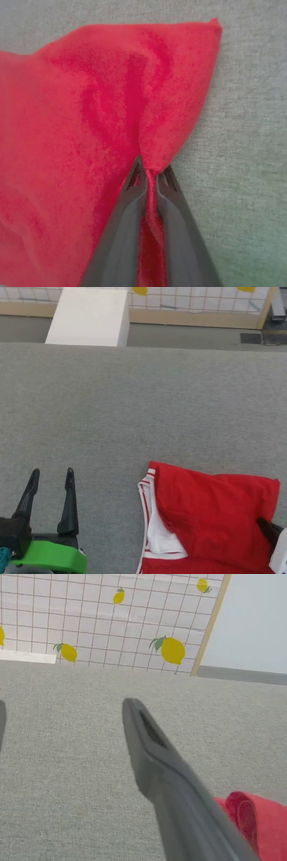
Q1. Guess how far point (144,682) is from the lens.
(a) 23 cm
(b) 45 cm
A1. b

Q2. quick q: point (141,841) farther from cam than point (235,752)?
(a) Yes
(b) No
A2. b

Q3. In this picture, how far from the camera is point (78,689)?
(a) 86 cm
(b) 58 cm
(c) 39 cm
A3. c

